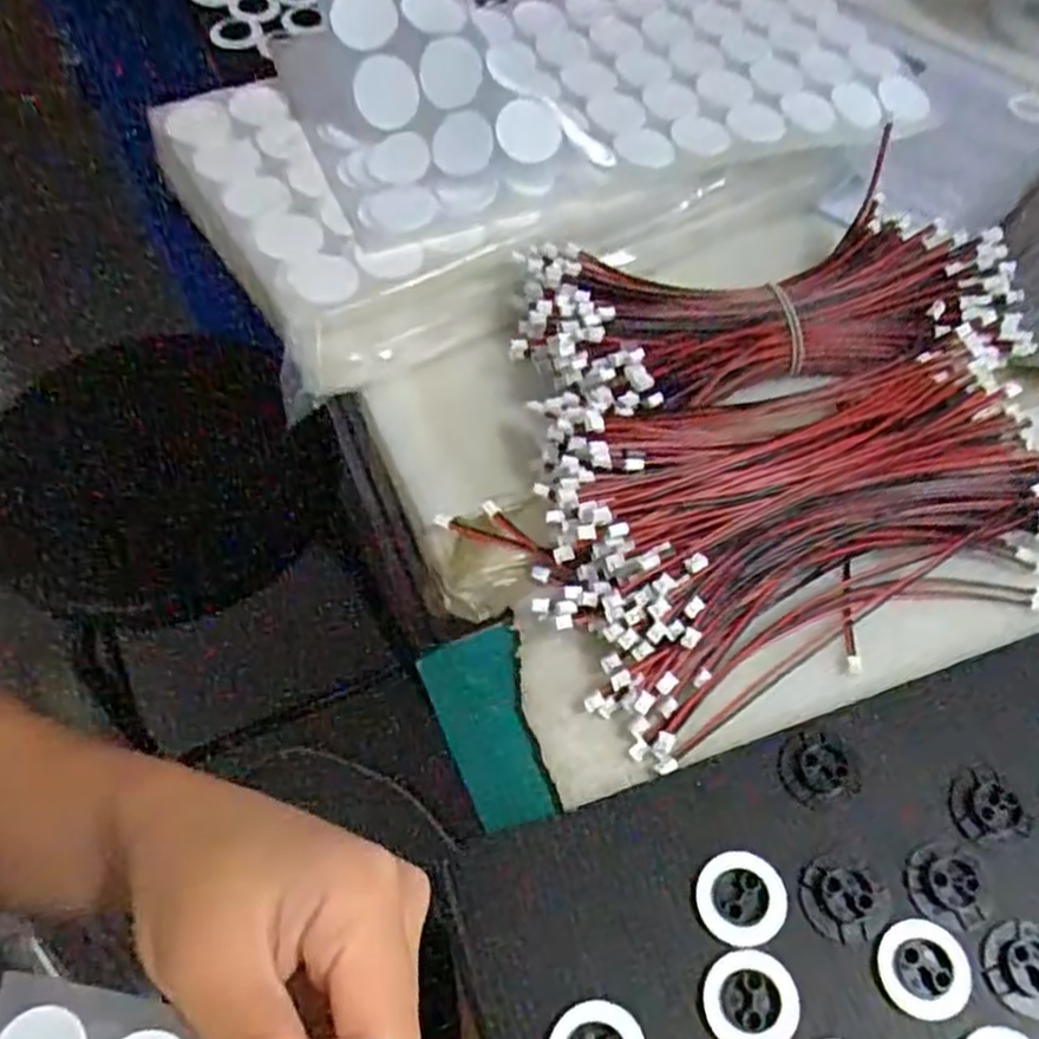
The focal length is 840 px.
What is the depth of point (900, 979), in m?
0.256
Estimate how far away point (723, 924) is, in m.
0.264
